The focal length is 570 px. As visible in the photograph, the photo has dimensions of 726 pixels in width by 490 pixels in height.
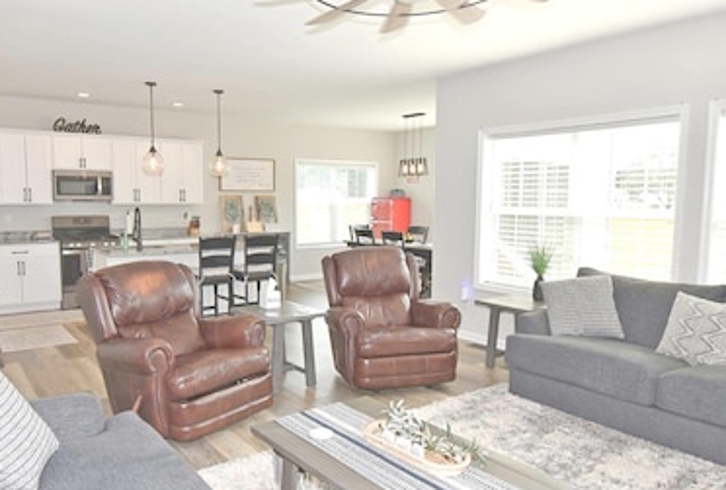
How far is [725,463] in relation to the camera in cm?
315

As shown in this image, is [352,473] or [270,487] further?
[270,487]

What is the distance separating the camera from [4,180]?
253 inches

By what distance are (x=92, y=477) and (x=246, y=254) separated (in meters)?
4.67

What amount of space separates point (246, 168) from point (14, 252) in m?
3.49

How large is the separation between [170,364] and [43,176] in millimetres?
4750

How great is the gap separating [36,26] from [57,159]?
3.25 meters

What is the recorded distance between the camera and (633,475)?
120 inches

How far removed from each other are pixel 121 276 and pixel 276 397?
1.38 meters

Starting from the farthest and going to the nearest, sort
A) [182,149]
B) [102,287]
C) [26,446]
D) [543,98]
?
[182,149] > [543,98] > [102,287] > [26,446]

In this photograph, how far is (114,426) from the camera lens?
7.86 feet

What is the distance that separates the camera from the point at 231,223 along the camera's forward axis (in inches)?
339

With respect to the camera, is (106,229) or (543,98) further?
(106,229)

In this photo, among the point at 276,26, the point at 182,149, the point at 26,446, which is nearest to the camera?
the point at 26,446

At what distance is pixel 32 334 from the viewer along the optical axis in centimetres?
563

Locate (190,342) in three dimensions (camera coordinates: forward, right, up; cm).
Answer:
(372, -115, -64)

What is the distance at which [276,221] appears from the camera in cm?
911

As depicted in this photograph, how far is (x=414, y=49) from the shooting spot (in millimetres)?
4767

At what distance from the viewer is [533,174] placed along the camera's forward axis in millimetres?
5362

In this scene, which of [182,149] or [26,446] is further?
[182,149]

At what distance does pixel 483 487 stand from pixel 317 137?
809 centimetres

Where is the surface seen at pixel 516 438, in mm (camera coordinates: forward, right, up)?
(3448, 885, -1133)

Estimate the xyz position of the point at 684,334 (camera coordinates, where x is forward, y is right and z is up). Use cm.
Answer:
(368, 195, -55)
